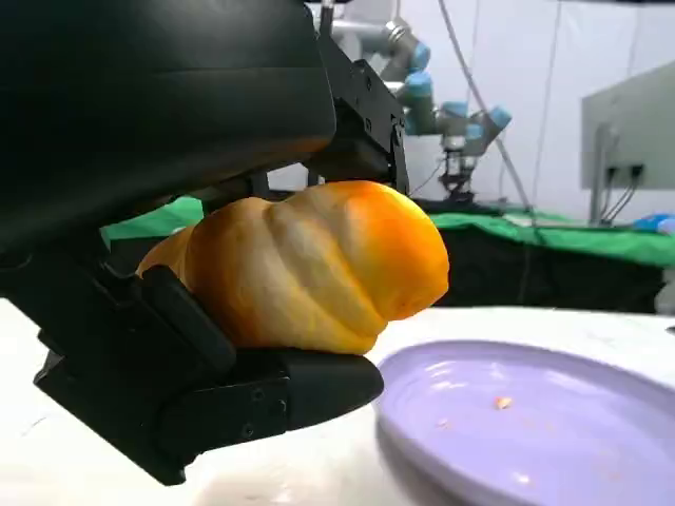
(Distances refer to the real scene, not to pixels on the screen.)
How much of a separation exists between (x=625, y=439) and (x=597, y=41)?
2.293 m

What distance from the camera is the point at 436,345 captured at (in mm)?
326

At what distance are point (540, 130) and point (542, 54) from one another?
355 mm

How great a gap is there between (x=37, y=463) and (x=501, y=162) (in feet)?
7.033

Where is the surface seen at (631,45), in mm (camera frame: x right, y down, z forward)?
(1364, -994, 1944)

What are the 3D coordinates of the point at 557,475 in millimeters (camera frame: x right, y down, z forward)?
(109, 113, 209)

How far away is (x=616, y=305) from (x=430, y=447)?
2.574ft

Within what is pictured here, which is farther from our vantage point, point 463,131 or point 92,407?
point 463,131

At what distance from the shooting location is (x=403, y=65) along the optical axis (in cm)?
162.4

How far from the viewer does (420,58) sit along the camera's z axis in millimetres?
1609

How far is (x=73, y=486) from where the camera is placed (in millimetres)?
183

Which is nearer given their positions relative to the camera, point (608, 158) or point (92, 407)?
point (92, 407)

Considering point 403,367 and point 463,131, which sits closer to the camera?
point 403,367

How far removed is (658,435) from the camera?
24.3 centimetres

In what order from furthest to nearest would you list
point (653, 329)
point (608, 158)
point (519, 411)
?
point (608, 158) → point (653, 329) → point (519, 411)

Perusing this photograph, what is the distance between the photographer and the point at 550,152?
6.695ft

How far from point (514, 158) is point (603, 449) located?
203.7 centimetres

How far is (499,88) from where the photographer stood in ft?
6.564

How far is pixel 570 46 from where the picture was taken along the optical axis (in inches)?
77.09

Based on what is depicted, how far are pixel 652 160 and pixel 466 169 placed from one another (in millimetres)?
536

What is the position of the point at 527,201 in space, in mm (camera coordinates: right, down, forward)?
(927, -266, 2080)

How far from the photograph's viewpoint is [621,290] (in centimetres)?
82.4

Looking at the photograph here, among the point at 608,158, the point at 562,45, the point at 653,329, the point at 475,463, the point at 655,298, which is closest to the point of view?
the point at 475,463
